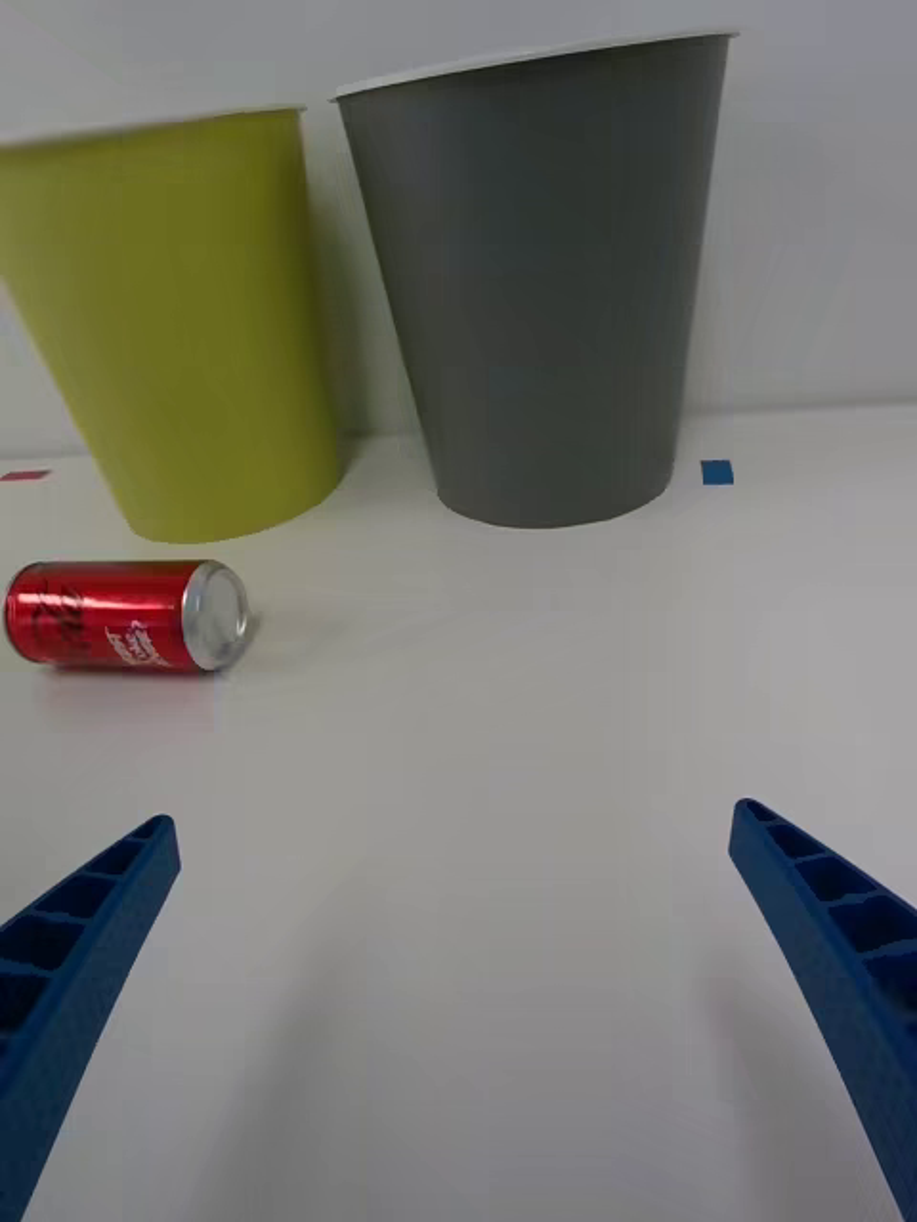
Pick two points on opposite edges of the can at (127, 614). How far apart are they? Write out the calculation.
Actual span: about 4.8 cm
Opposite edges: (127, 564), (127, 667)
Span in the image = 667 - 564 = 103 px
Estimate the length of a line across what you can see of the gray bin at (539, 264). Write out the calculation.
Actual span: about 22.7 cm
Opposite edges: (532, 57), (599, 518)
Span in the image = sqrt((599 - 532)^2 + (518 - 57)^2) = 466 px
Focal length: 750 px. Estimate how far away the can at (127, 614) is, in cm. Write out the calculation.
Depth = focal length * actual span / span in the image = 750 * 4.8 / 103 = 35.0 cm
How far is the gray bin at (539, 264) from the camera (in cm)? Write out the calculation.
Depth = focal length * actual span / span in the image = 750 * 22.7 / 466 = 36.5 cm
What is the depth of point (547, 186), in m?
0.333
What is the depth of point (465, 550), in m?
0.433
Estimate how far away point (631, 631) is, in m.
0.350
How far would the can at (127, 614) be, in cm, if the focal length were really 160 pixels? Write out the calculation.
Depth = focal length * actual span / span in the image = 160 * 4.8 / 103 = 7.5 cm
